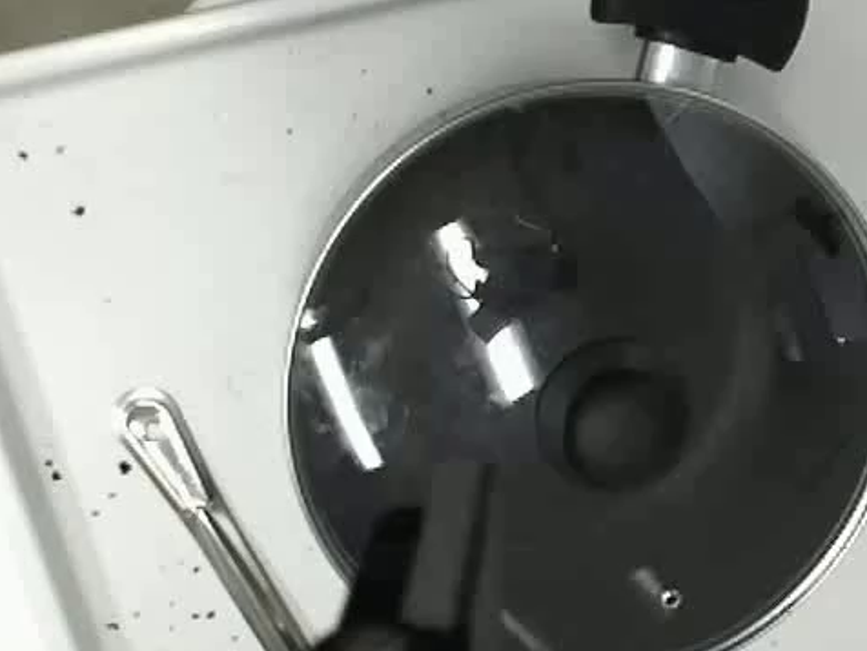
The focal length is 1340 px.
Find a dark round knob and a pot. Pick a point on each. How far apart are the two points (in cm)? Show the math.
Dark round knob: at (627, 413), depth ≈ 52.2 cm
Pot: at (601, 309), depth ≈ 55.3 cm
Offset in the image plane ≈ 4.3 cm
Depth offset = 55.3 - 52.2 = 3.1 cm
Straight-line distance = √(offset in the image plane² + depth offset²) = √(4.3² + 3.1²) = 5.3 cm
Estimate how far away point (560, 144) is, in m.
0.529
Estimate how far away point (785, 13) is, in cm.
53.0
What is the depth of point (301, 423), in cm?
52.7
